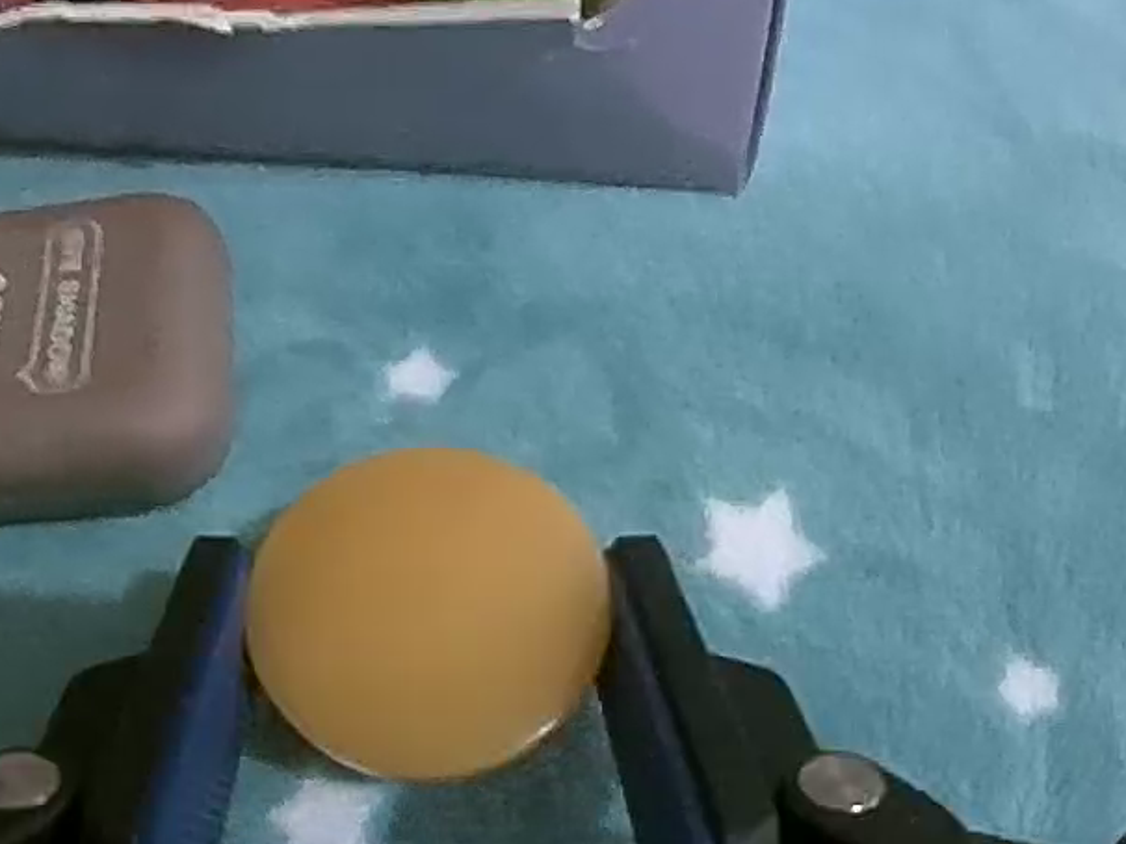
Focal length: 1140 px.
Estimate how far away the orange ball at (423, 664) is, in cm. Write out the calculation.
Real span ≈ 3.4 cm
Opposite edges: (414, 783), (442, 449)
Apparent span = √((442 - 414)² + (783 - 449)²) = 335 px
Distance = focal length × real span / apparent span = 1140 × 3.4 / 335 = 11.6 cm
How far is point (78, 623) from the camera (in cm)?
13.8
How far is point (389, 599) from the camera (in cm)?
10.9
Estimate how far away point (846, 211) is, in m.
0.178
